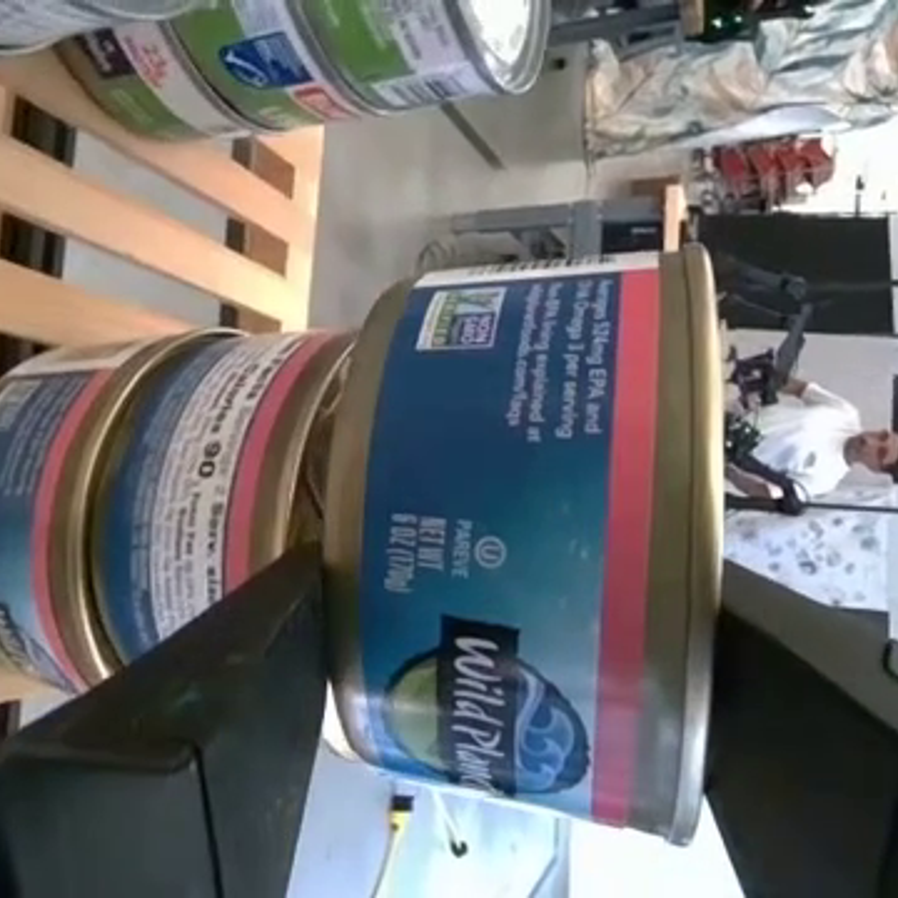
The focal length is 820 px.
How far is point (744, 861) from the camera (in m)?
0.08
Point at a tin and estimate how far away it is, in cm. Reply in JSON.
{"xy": [522, 547], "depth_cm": 9.0}
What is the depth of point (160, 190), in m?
0.22
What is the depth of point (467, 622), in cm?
9.2
